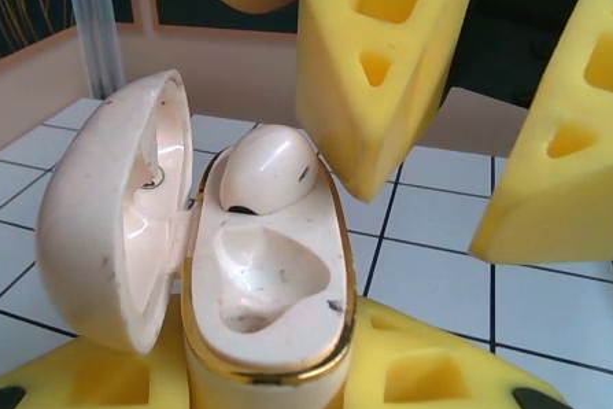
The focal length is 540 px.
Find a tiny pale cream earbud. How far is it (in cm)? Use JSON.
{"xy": [272, 169], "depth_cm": 8.7}
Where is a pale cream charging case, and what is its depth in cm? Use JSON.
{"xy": [269, 280], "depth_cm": 7.6}
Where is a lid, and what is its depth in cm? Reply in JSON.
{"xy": [113, 221], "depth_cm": 5.9}
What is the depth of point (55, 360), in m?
0.070
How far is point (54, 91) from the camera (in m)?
0.795
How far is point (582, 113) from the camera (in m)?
0.072
